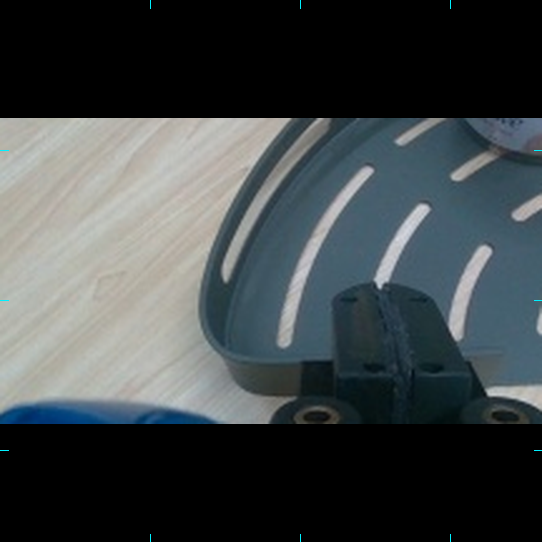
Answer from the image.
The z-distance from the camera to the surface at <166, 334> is 277 mm.
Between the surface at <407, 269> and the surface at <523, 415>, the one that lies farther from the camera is the surface at <407, 269>.
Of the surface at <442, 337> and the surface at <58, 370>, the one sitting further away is the surface at <58, 370>.
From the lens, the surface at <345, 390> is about 83 mm away.
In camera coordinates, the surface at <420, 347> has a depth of 90 mm.
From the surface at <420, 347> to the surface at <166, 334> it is 204 mm.
